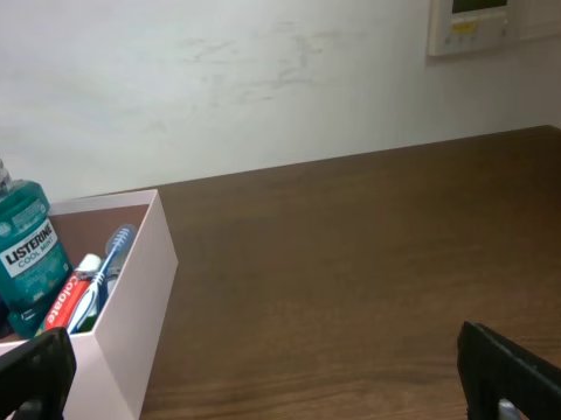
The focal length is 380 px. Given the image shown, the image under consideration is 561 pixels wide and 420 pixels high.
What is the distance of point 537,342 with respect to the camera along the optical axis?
0.296 metres

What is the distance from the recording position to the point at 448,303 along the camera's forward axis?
13.25 inches

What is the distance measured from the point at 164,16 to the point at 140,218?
0.984 feet

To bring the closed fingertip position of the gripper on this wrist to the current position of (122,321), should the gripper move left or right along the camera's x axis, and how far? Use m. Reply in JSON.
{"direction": "left", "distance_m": 0.102}

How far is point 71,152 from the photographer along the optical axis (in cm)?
57.5

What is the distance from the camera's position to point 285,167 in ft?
2.070

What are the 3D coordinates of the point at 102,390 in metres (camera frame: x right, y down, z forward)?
(-0.115, 0.116, 0.235)

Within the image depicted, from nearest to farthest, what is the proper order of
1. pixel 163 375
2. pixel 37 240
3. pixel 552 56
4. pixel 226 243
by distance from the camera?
pixel 163 375, pixel 37 240, pixel 226 243, pixel 552 56

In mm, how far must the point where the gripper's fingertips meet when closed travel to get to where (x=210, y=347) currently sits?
240

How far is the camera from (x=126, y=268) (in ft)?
0.896

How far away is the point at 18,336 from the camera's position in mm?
334

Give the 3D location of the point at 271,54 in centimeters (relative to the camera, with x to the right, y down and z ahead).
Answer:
(-1.3, -22.8, 55.3)

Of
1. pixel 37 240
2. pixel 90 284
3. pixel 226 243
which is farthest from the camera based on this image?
pixel 226 243

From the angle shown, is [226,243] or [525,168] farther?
[525,168]

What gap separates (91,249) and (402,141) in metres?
0.508

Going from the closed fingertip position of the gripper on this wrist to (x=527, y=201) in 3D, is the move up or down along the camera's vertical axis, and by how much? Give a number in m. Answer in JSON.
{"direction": "up", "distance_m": 0.045}

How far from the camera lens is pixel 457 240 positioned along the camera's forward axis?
1.362ft

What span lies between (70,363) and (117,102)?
0.534m

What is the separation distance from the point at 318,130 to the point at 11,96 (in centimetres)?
46.5

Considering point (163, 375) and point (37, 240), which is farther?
point (37, 240)

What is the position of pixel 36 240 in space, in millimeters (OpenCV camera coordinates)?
(-213, 27, 316)

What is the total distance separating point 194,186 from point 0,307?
12.95 inches

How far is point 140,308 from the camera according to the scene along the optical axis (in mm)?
292

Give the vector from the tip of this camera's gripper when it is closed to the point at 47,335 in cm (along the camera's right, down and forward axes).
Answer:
(-4.8, -0.5, -1.0)

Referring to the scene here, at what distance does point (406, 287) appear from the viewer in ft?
1.176

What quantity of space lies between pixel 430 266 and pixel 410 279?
0.098 ft

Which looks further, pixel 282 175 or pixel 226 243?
pixel 282 175
